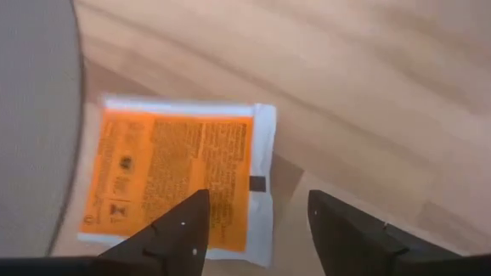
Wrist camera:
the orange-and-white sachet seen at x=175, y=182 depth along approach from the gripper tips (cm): 1.2
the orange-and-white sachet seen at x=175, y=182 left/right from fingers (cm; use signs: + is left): 3.7
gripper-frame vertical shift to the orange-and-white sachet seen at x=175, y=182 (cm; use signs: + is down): -0.2
